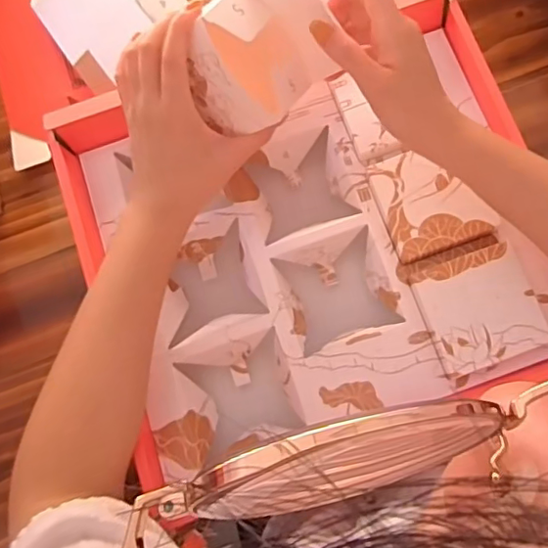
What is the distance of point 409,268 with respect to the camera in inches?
17.59

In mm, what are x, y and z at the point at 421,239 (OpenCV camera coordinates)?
(119, -28, 436)

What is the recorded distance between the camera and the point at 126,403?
40.8 centimetres

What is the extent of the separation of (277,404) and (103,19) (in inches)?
15.36

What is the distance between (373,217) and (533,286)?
0.141 meters

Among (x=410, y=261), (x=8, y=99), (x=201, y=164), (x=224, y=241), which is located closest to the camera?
(x=201, y=164)

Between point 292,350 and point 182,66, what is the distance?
0.741 ft

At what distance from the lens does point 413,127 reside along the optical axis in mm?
366

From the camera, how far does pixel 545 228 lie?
37.5cm

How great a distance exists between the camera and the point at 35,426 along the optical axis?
0.392m

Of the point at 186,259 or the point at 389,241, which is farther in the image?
the point at 186,259

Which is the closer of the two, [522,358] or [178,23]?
[178,23]

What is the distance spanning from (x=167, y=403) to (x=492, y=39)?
462 millimetres

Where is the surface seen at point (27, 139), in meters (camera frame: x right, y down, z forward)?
(-0.247, -0.136, 0.580)

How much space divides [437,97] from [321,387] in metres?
0.233

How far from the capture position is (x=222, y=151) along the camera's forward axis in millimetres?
406

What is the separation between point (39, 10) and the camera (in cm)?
56.2

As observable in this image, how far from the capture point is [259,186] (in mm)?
514

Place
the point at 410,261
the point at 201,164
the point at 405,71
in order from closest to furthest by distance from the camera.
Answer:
the point at 405,71 → the point at 201,164 → the point at 410,261

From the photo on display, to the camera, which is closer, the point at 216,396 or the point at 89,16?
the point at 216,396

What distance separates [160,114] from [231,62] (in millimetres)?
60

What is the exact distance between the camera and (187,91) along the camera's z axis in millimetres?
373

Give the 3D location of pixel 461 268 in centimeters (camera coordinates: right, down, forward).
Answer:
(14.8, -0.4, 42.6)
